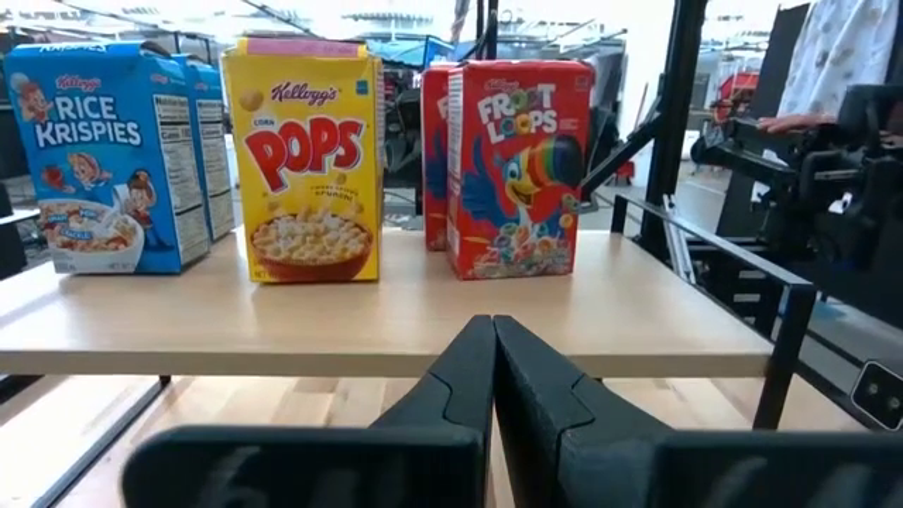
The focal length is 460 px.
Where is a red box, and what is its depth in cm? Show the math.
Position in the image: (518, 100)
Edge pixels: (518, 275), (521, 62)
Size in the image = sqrt((521 - 518)^2 + (275 - 62)^2) = 213 px
Actual size: about 12.1 cm
Depth = focal length * actual size / size in the image = 460 * 12.1 / 213 = 26.1 cm
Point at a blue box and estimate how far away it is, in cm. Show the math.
Position in the image: (99, 93)
Edge pixels: (91, 43), (123, 272)
Size in the image = sqrt((123 - 91)^2 + (272 - 43)^2) = 231 px
Actual size: about 12.6 cm
Depth = focal length * actual size / size in the image = 460 * 12.6 / 231 = 25.1 cm
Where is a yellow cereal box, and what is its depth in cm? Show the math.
Position in the image: (302, 82)
Edge pixels: (304, 40), (304, 281)
Size in the image = 281 - 40 = 241 px
Actual size: about 12.9 cm
Depth = focal length * actual size / size in the image = 460 * 12.9 / 241 = 24.6 cm
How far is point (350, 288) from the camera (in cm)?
26.0
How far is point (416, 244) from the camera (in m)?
0.341
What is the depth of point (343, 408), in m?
0.386
